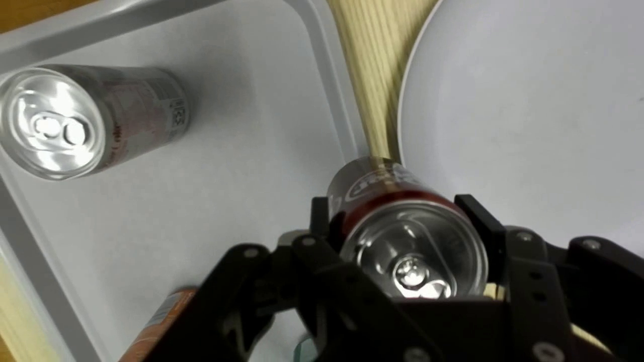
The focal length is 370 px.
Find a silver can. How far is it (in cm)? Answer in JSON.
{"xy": [139, 113], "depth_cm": 20.0}
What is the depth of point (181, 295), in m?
0.301
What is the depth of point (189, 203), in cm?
29.3
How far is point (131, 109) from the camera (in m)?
0.193
